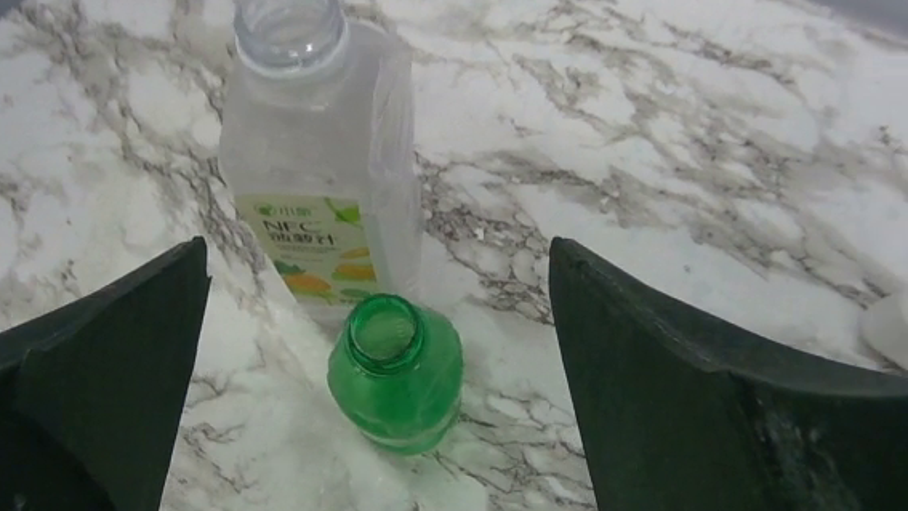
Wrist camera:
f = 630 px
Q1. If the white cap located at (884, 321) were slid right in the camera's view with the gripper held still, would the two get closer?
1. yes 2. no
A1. 2.

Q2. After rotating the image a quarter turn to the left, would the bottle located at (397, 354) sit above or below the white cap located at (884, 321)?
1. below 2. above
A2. 1.

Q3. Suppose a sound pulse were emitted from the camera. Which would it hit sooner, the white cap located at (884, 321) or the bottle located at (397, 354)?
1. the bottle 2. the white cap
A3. 1.

